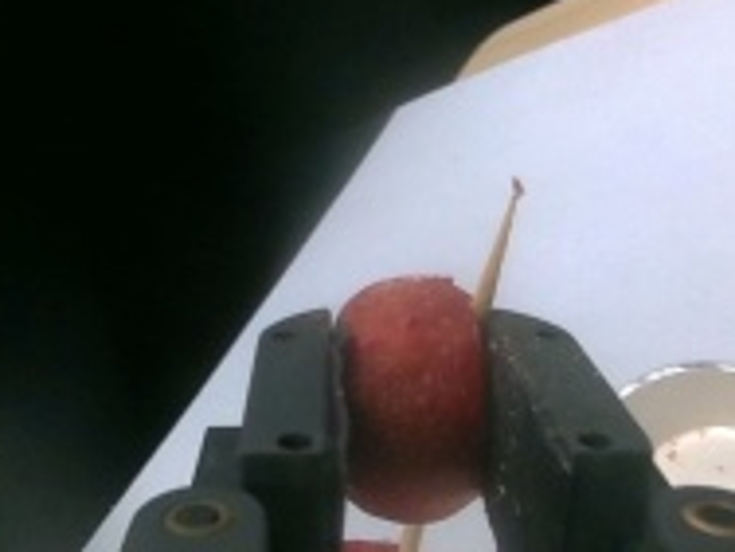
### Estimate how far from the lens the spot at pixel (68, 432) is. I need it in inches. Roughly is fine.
40 in.

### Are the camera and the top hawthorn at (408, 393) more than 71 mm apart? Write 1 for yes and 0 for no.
1

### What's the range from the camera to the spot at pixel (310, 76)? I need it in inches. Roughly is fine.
44 in.

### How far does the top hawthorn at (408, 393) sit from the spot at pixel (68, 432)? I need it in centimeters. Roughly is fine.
100 cm.

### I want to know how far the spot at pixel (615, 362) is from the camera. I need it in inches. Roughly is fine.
11 in.

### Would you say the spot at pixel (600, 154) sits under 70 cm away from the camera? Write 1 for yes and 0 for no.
1

